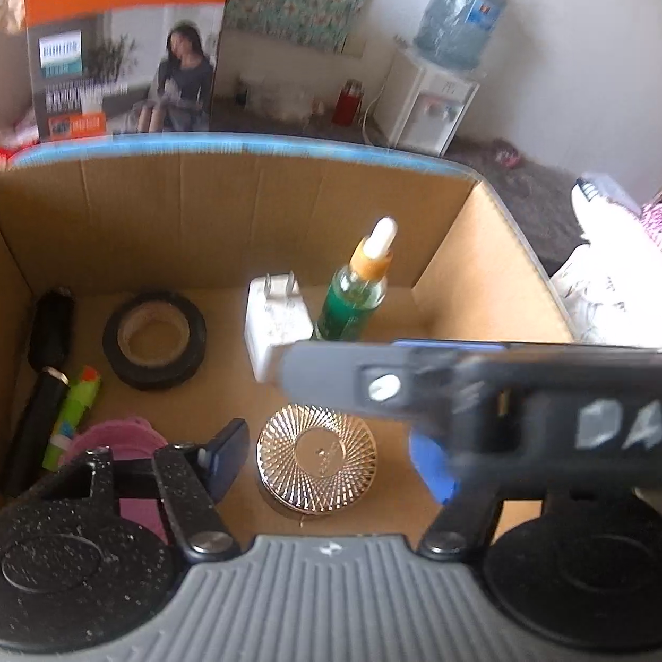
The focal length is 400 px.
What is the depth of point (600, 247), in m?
0.465
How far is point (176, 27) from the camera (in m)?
0.607
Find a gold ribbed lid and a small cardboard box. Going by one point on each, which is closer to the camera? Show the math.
Gold ribbed lid: at (315, 457), depth ~ 18.3 cm
Small cardboard box: at (203, 222), depth ~ 22.5 cm
Depths: 18.3 < 22.5
Closer to the camera: gold ribbed lid
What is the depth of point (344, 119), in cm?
141.5
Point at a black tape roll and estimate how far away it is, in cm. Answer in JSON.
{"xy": [159, 306], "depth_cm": 24.3}
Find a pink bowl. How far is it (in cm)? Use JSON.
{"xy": [132, 437], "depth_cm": 18.7}
